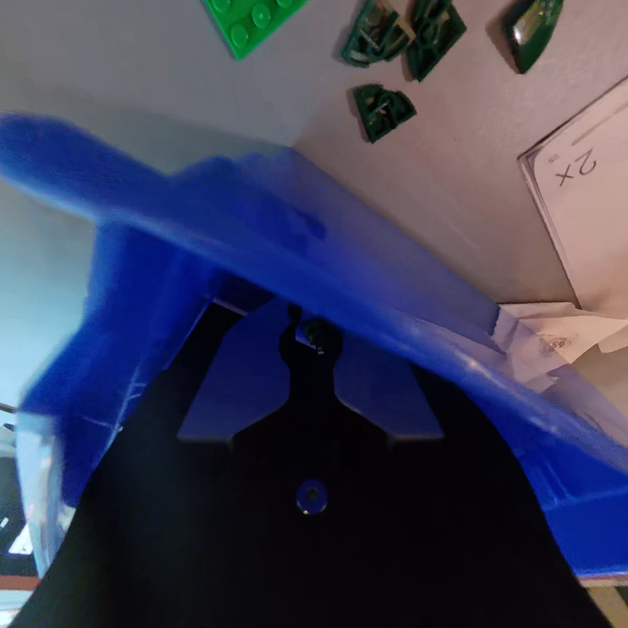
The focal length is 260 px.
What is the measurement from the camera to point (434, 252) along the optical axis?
13.3 cm

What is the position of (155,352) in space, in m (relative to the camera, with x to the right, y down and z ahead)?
(-0.048, 0.012, 0.080)

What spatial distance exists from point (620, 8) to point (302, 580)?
16.5 centimetres

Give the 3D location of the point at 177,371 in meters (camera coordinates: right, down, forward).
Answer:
(-0.042, 0.018, 0.081)

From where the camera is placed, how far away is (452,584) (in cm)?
4.0

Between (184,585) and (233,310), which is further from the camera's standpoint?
(233,310)

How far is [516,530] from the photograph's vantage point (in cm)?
4.8

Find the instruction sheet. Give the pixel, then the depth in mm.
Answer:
(594, 210), 118 mm

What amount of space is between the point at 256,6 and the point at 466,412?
0.414 feet

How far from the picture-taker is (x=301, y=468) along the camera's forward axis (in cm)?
5.5

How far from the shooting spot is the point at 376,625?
3.6cm

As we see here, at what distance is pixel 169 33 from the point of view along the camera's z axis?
81 millimetres

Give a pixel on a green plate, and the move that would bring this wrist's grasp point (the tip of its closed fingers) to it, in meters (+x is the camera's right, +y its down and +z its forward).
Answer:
(258,24), offset (-0.015, -0.074, -0.066)

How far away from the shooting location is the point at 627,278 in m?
0.143

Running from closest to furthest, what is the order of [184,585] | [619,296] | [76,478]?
[184,585]
[76,478]
[619,296]

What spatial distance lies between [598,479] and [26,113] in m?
0.272

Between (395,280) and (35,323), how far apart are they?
8.36 inches

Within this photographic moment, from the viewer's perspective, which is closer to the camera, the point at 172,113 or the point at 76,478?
the point at 76,478

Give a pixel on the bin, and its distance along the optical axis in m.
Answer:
(340,265), 0.068 m

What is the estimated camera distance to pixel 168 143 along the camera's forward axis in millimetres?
100
